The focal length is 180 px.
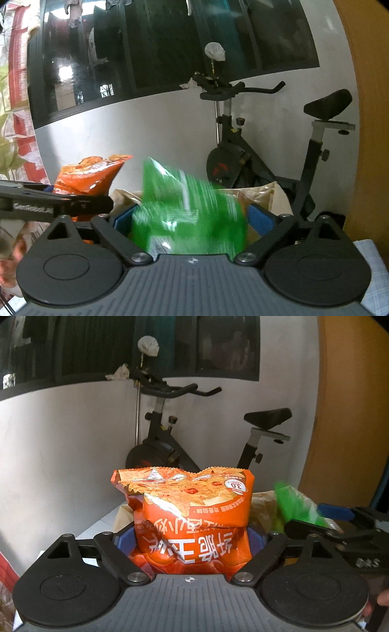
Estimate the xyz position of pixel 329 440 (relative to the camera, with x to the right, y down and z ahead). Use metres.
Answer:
(0.414, -0.120, 0.424)

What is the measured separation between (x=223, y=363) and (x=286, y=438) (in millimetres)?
687

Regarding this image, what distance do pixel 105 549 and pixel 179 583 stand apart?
0.042m

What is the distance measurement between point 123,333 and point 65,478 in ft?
4.012

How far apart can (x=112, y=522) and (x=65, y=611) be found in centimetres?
136.5

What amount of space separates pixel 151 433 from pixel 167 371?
605 mm

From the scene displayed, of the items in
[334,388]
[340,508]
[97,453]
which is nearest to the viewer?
[340,508]

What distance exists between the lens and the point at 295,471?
1034 mm

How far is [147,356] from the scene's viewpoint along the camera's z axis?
47.55 inches

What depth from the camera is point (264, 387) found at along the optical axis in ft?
3.044

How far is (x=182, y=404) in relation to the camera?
3.918 feet

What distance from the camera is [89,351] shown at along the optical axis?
878 mm

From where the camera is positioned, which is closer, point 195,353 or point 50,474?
point 50,474

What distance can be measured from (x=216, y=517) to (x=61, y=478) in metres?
1.102

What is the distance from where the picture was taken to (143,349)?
3.731ft

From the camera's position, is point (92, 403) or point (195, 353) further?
point (195, 353)

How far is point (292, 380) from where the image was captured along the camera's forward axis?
2.731 feet

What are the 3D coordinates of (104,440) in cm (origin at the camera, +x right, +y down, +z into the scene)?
(-59.8, -26.9, 112.8)

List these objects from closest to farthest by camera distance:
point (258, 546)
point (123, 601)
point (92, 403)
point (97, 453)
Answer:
point (123, 601) < point (258, 546) < point (92, 403) < point (97, 453)

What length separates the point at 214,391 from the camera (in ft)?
3.303

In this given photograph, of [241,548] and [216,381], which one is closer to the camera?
[241,548]

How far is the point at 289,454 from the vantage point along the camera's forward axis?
3.326 ft

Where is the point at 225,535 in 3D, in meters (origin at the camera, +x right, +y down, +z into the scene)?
(0.021, 0.034, 0.109)
